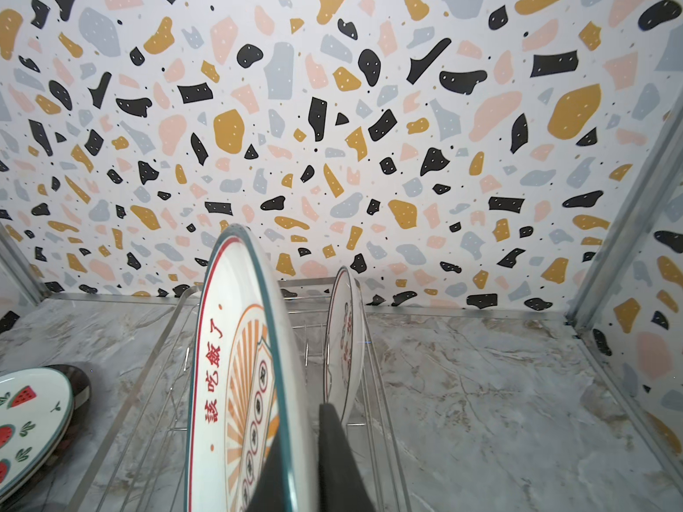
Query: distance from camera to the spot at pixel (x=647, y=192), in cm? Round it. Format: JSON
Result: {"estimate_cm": 48}
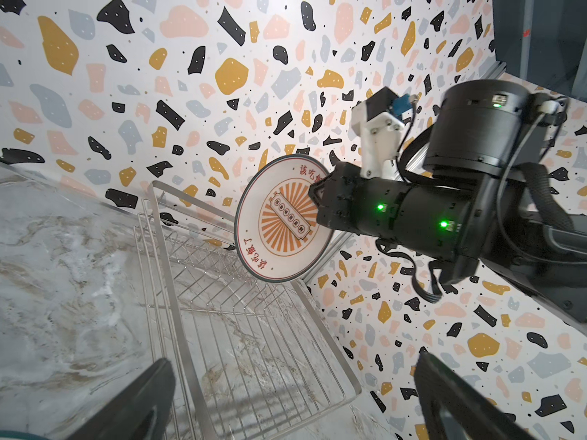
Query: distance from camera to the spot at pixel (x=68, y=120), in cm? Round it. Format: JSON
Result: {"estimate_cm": 40}
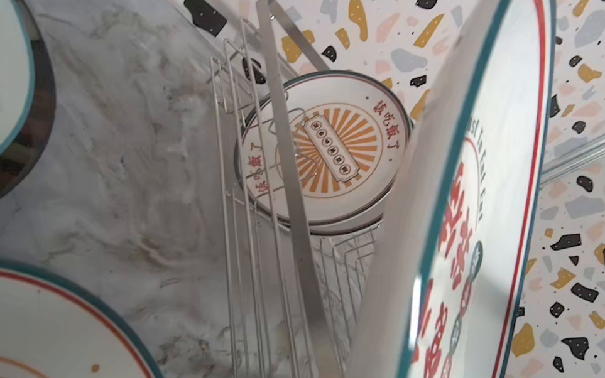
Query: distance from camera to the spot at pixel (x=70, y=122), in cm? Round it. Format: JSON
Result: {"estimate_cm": 30}
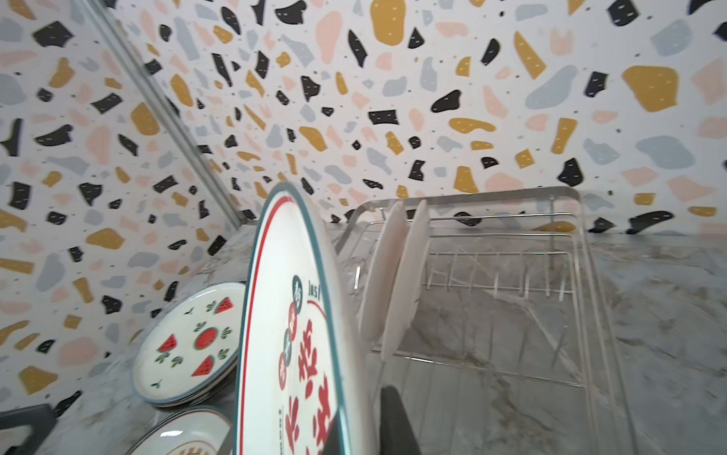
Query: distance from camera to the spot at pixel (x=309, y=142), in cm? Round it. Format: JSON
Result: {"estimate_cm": 64}
